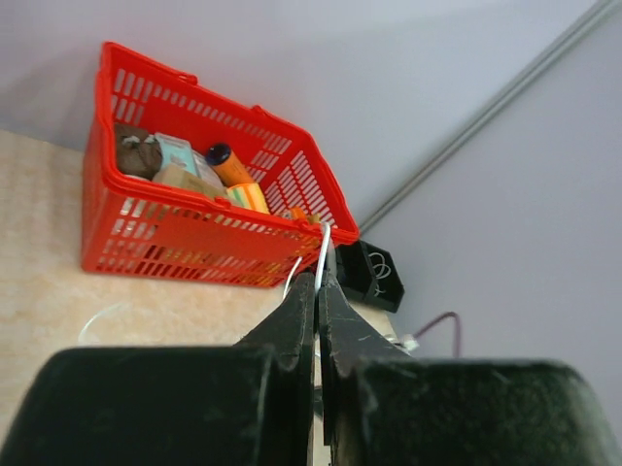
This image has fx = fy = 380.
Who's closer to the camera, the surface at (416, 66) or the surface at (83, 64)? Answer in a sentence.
The surface at (83, 64) is nearer.
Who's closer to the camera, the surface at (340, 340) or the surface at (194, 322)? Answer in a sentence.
The surface at (340, 340) is nearer.
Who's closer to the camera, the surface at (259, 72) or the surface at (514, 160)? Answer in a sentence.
The surface at (259, 72) is nearer.
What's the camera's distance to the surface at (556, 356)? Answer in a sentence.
That's 78.8 centimetres.
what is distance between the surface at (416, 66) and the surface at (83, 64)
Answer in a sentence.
I'd say 66.1 centimetres.
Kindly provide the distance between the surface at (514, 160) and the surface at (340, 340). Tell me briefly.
~100.8 centimetres
